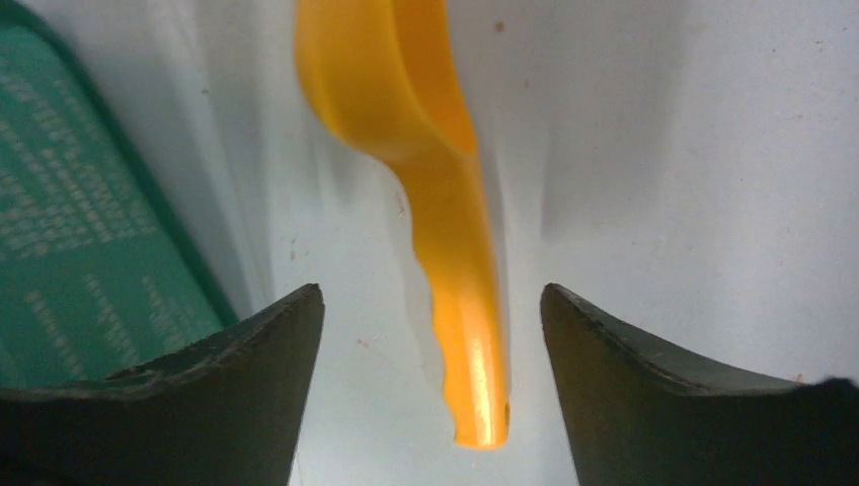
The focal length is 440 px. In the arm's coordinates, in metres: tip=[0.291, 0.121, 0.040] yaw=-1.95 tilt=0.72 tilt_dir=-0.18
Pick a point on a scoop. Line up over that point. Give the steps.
Scoop: pixel (374, 56)
Spot straight below the gripper: (431, 294)
Error right in the picture ≈ -0.009 m
Error up in the picture ≈ 0.071 m
Picture right, in the arm's axes = (cos(yaw), sin(yaw)) = (cos(-1.95), sin(-1.95)) = (-0.370, -0.929)
Picture up, in the arm's axes = (-sin(yaw), cos(yaw)) = (0.929, -0.370)
Move = error right × picture right + error up × picture up = -0.009 × (-0.370, -0.929) + 0.071 × (0.929, -0.370) = (0.069, -0.018) m
Target = tip + move = (0.291, 0.121) + (0.069, -0.018) = (0.360, 0.103) m
Distance to move = √(0.069² + (-0.018)²) = 0.071 m
Lined up already (within 0.02 m)? 0.071 ≥ 0.02, so no
